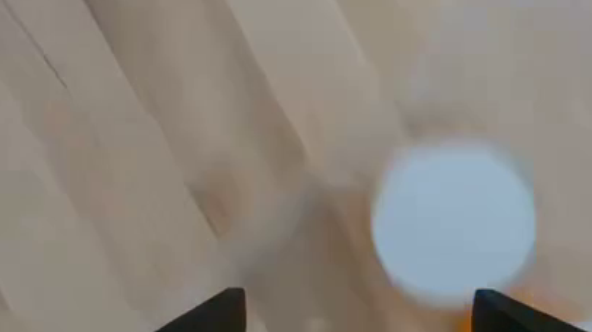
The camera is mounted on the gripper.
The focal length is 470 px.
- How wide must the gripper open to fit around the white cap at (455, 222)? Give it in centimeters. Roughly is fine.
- Around 5 centimeters
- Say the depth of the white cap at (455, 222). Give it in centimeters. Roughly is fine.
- Around 13 centimeters
